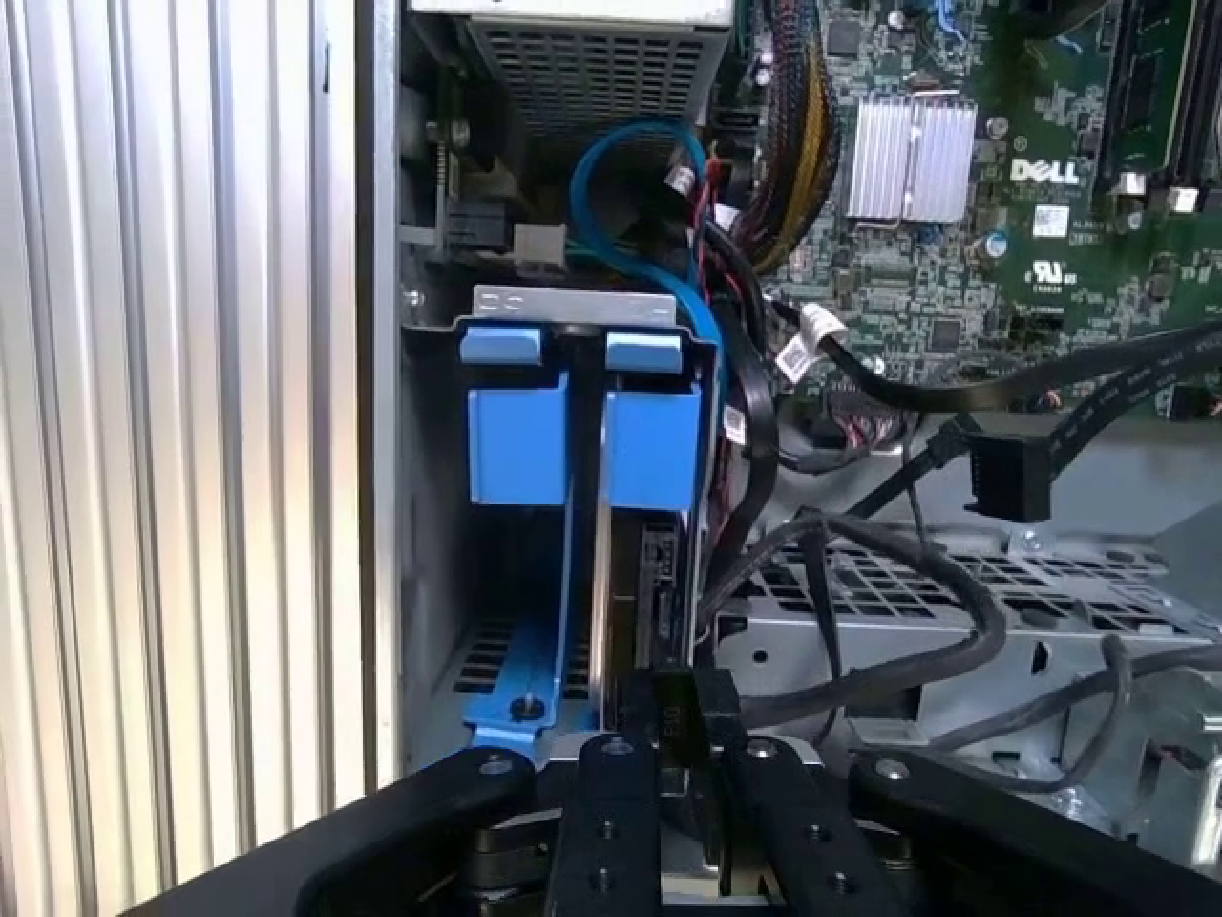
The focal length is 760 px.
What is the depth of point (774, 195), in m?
0.225
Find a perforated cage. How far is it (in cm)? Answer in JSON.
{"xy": [583, 77], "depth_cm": 17.4}
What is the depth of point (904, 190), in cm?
27.9
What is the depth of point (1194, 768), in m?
0.184
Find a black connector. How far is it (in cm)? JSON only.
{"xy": [1012, 467], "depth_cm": 12.2}
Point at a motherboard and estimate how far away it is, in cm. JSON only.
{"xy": [1062, 258], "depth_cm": 28.9}
